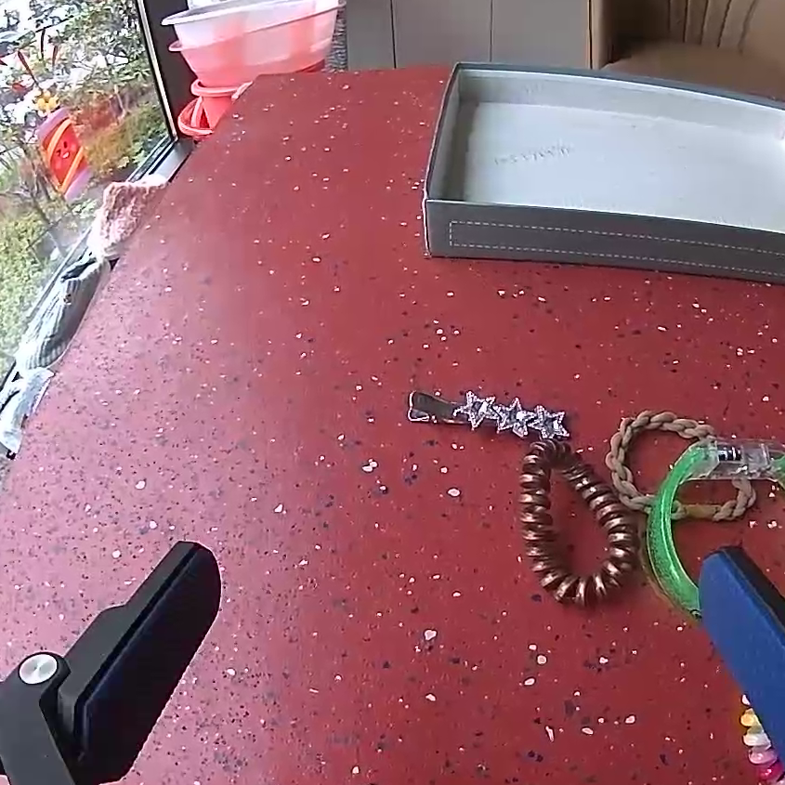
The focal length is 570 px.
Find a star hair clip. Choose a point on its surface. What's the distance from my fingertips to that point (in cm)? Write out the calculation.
Where the fingertips would meet: pixel (455, 531), depth ≈ 13.1 cm
Star hair clip: pixel (477, 412), depth ≈ 22.1 cm
Forward = object depth - fingertip depth = 22.1 - 13.1 = 9.0 cm
Right of the fingertips ≈ 0.9 cm
Down from the fingertips ≈ -2.3 cm
Distance = √(forward² + right² + down²) = √(9.0² + 0.9² + (-2.3)²) = 9.3 cm
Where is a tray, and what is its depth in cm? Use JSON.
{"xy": [544, 164], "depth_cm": 35.0}
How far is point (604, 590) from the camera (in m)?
0.172
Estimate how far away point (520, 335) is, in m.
0.260
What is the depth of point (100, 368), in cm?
24.7
